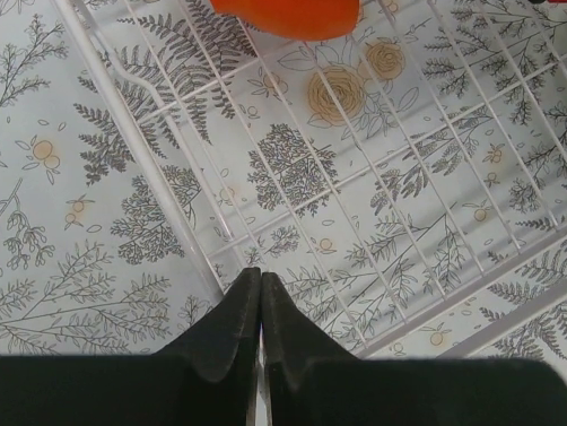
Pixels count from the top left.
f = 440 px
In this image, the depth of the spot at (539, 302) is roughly 0.301 m.
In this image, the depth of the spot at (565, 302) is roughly 0.305 m.
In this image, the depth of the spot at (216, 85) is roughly 0.294 m.
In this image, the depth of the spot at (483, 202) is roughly 0.305 m.
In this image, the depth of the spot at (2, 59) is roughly 0.281 m.
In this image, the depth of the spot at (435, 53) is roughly 0.310 m.
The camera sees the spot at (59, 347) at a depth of 0.270 m.
